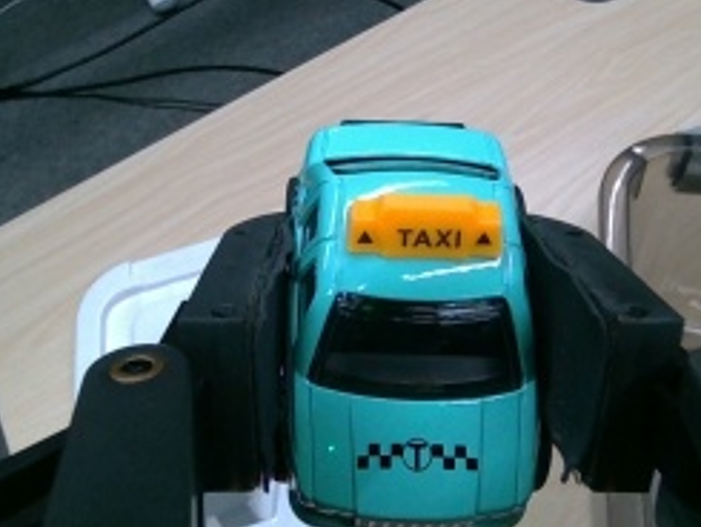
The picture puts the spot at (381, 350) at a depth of 8.8 cm.
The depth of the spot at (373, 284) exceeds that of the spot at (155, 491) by 3.5 cm.
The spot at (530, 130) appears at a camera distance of 43.7 cm.
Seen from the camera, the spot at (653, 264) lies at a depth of 31.9 cm.
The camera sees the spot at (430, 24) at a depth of 51.5 cm.
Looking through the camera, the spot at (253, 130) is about 47.2 cm away.
